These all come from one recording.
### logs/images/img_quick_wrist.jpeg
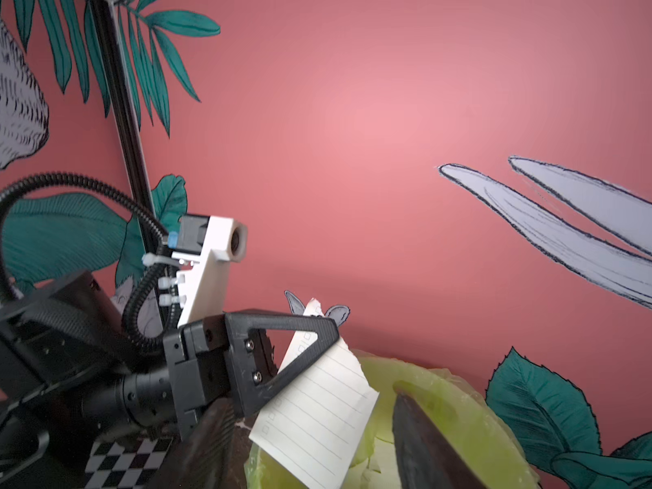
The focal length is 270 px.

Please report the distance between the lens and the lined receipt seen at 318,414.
18.9 centimetres

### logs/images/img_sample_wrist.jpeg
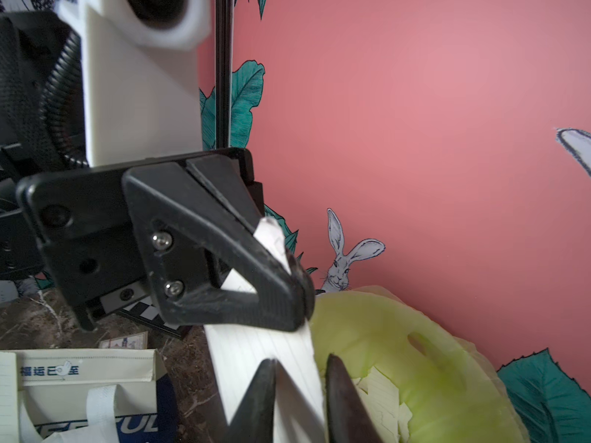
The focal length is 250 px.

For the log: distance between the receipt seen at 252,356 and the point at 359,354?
37.9 centimetres

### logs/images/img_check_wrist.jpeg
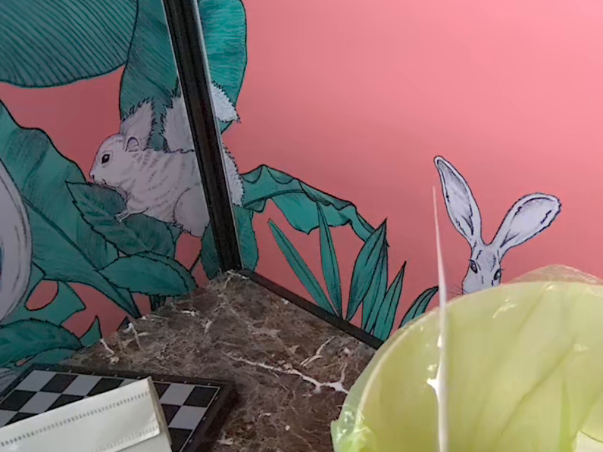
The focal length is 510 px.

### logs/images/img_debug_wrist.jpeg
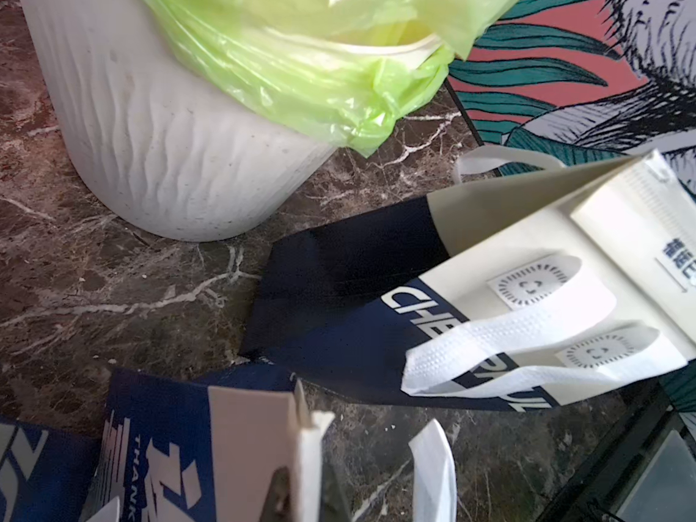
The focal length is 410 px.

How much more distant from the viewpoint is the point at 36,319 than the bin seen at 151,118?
8.2 centimetres

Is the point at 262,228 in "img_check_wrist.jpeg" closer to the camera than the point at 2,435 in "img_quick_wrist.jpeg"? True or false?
false

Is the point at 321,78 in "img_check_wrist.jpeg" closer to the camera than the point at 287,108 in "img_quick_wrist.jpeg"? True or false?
false

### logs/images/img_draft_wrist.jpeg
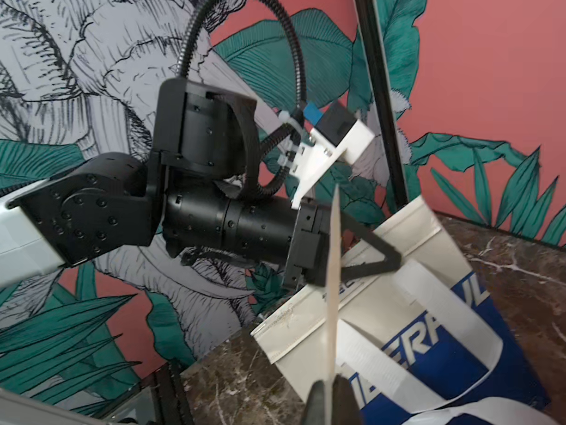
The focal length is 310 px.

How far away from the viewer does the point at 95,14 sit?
52.1 centimetres

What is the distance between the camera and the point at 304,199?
24.8 centimetres

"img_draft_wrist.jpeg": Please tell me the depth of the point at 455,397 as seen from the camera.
27.1 centimetres

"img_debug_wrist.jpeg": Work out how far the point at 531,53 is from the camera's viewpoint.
58.4 centimetres

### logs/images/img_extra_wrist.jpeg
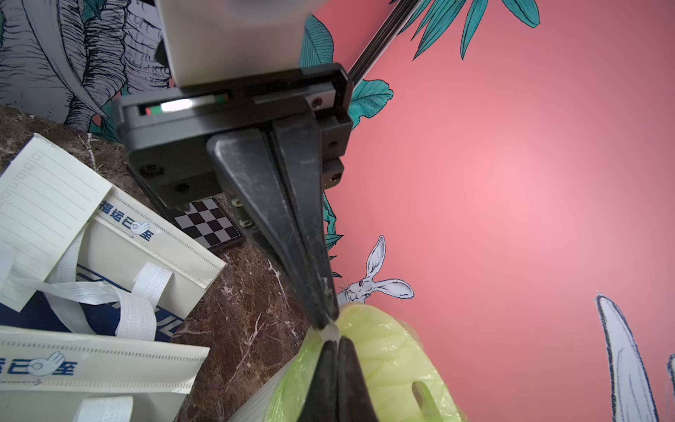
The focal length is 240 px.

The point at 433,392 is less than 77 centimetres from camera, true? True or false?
true

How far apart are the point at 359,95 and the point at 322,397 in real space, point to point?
82.8 centimetres

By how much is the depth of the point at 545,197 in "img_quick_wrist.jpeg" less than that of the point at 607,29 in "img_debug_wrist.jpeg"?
9.3 centimetres

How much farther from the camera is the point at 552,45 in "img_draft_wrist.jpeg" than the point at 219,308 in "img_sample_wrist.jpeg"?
36.4 centimetres

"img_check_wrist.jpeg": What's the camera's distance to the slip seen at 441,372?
32.8 centimetres

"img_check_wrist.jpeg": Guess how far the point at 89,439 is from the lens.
35.4 centimetres

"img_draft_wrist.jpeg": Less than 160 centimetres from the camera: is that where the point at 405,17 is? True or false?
true

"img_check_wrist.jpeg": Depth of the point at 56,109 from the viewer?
79.3 centimetres

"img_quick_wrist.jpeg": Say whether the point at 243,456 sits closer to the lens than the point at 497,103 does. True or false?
true

